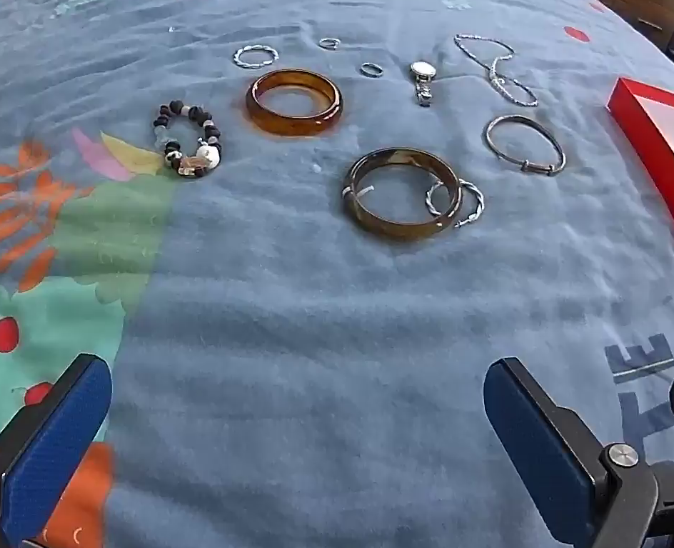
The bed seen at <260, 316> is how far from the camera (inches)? approx. 8.7 inches
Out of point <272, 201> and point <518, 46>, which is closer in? point <272, 201>
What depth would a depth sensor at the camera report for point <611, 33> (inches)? approx. 22.3 inches
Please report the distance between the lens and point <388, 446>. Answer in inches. approx. 7.4 inches
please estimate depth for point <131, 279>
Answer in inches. approx. 8.8 inches
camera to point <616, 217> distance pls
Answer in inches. approx. 11.0 inches
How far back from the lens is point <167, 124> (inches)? approx. 11.7 inches
